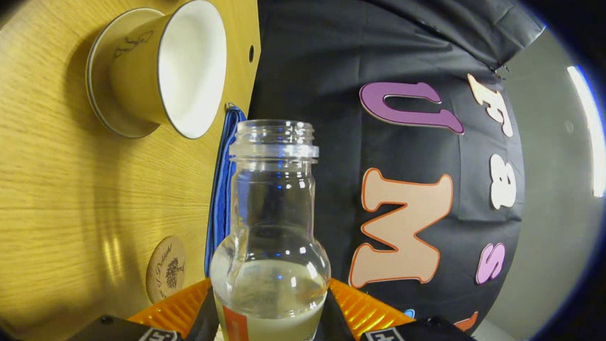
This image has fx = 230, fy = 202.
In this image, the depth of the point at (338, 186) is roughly 58.2 cm.
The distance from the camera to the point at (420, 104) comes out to 67.2 cm.
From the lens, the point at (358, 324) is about 7.8 cm away.
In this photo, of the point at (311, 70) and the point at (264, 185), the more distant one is the point at (311, 70).
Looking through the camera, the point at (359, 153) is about 61.1 cm away.
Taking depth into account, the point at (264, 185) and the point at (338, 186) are 50.6 cm apart.
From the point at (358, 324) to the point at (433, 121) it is 71.6 cm.
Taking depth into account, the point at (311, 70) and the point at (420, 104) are 39.6 cm apart.
